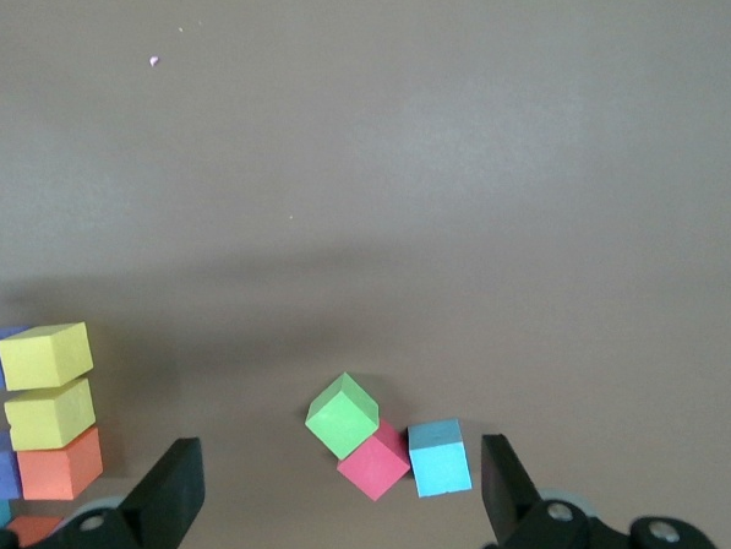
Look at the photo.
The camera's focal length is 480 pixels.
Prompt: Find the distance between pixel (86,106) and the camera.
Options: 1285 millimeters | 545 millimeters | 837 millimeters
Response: 545 millimeters

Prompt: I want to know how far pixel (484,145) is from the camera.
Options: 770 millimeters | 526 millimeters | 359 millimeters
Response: 526 millimeters

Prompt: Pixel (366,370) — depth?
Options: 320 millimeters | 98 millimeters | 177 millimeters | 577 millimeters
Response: 577 millimeters

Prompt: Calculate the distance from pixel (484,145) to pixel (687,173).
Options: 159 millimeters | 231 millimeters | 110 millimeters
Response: 231 millimeters

